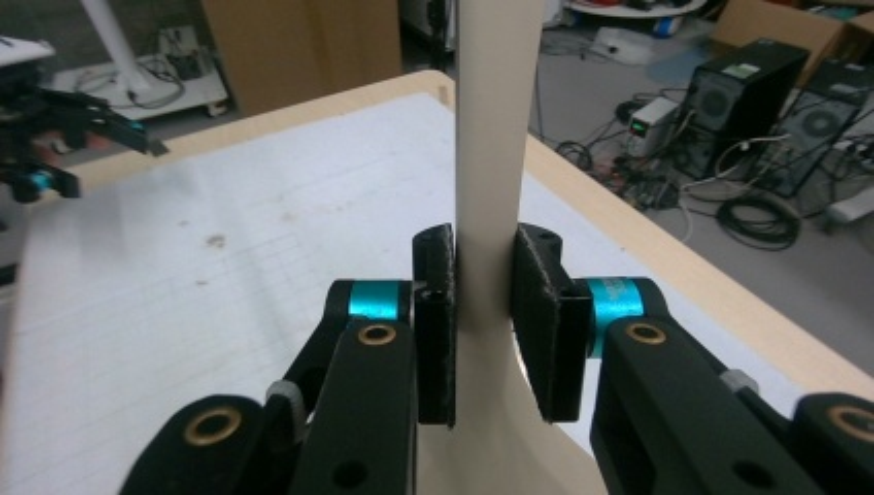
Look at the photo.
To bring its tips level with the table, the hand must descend 21.8 cm.
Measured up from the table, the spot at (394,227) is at 0.0 cm.
